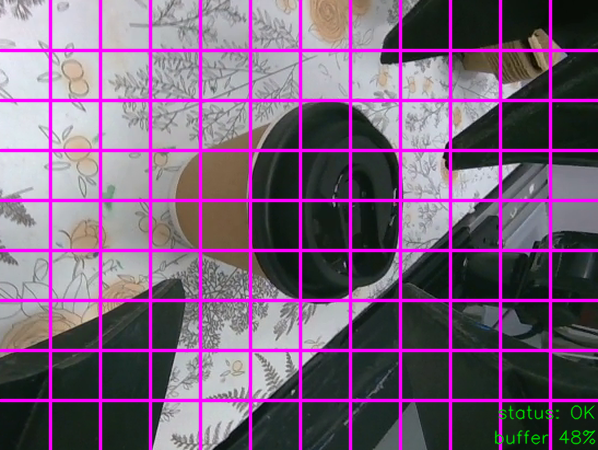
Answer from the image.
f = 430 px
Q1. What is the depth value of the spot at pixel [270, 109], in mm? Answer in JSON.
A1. {"answer_mm": 289}

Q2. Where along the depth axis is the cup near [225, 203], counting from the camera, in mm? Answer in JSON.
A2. {"answer_mm": 183}

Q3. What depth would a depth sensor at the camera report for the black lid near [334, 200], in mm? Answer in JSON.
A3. {"answer_mm": 172}

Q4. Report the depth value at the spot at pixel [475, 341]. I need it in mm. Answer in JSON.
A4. {"answer_mm": 91}

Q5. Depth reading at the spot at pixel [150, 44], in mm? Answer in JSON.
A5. {"answer_mm": 230}

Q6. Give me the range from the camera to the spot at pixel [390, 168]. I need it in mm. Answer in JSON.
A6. {"answer_mm": 204}

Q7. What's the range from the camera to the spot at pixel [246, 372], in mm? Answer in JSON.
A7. {"answer_mm": 283}

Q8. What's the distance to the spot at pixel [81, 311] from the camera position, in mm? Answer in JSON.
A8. {"answer_mm": 209}

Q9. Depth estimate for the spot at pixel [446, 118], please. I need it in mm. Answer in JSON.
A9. {"answer_mm": 455}

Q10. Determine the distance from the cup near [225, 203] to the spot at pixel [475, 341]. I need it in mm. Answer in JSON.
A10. {"answer_mm": 120}

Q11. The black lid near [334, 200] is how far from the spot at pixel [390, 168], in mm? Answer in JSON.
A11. {"answer_mm": 47}

